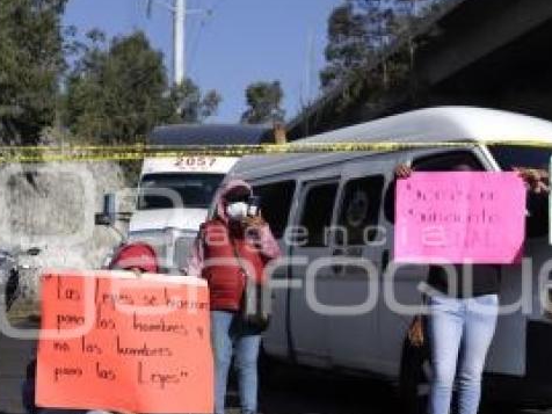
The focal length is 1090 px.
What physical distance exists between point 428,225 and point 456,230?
20cm

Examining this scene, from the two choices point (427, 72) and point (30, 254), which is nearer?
point (30, 254)

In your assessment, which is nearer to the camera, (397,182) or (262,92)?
(397,182)

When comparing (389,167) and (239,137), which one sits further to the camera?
(239,137)

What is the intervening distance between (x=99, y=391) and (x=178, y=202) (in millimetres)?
11729

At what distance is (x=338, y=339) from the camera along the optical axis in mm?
8522

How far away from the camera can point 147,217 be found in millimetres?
16117

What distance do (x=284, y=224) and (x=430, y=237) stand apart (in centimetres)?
293

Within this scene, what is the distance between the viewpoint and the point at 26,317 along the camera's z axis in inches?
757

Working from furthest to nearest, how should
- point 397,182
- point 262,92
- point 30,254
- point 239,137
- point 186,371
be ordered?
point 262,92
point 239,137
point 30,254
point 397,182
point 186,371

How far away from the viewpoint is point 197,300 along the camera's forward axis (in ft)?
17.1

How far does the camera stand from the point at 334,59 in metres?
39.6

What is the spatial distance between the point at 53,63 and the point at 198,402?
83.0 feet

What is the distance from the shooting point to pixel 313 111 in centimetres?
4235

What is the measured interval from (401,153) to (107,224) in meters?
8.77

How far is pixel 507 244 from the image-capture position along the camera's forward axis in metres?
6.65

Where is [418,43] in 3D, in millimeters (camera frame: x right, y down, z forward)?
(4156, -4786, 32424)

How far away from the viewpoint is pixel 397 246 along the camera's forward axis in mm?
6964

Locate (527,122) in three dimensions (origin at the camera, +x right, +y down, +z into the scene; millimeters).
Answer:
(1825, -614, 8059)

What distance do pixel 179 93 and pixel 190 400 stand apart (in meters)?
41.7

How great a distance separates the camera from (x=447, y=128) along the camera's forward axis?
7.72m

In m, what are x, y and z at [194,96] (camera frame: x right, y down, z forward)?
(-3.68, -4.95, 49.22)

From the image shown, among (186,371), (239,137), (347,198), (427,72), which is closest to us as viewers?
(186,371)
